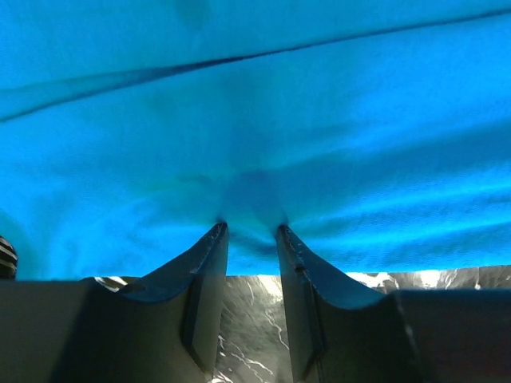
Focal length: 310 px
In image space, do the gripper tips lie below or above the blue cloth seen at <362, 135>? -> In the camera image, the gripper tips are below the blue cloth seen at <362, 135>.
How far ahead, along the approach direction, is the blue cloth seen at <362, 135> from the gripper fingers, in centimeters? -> Estimated 1.0 cm.
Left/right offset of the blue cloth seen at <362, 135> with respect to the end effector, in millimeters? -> Best guess: 42 mm to the right.
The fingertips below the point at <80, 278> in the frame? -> No.
